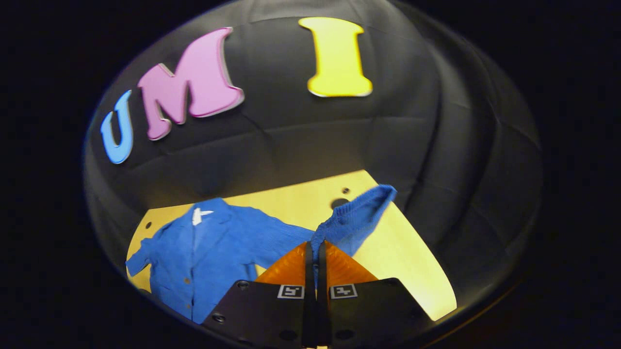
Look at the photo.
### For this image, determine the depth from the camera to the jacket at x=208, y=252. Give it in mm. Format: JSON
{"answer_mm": 276}

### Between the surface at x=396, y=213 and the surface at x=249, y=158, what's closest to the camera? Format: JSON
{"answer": "surface at x=396, y=213"}

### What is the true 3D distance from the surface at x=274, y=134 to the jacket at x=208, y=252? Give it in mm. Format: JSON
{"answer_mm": 389}

